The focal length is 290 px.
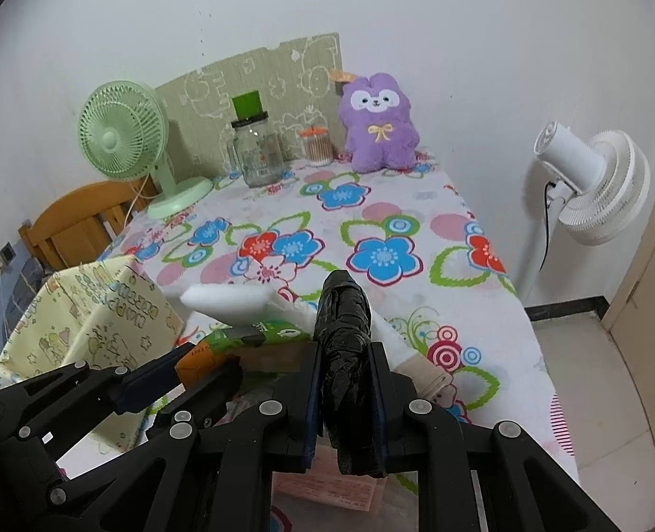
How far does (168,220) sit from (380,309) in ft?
1.603

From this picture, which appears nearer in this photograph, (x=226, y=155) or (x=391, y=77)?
(x=391, y=77)

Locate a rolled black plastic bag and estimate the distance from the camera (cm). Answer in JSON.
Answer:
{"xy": [346, 332], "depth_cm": 11.5}

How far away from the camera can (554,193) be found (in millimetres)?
472

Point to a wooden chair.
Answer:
(80, 223)

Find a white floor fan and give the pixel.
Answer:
[592, 181]

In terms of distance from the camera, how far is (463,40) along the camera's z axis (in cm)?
43.3

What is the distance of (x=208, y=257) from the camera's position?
0.382 m

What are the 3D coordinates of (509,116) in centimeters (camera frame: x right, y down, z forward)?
(42.0, -35.9, 52.3)

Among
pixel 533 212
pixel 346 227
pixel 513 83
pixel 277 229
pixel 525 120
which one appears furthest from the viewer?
pixel 533 212

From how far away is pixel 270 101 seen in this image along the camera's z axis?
0.571 metres

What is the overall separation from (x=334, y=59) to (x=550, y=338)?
47.80 inches

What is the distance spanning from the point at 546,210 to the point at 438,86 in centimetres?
35.9

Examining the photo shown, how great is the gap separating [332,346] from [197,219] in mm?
471

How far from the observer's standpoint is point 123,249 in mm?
486

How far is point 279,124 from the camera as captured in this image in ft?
1.984

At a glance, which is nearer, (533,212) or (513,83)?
(513,83)

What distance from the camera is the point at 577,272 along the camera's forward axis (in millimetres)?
792

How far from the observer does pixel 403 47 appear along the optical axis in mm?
469

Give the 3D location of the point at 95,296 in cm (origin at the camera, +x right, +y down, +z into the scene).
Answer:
(-27.4, 3.2, 26.2)
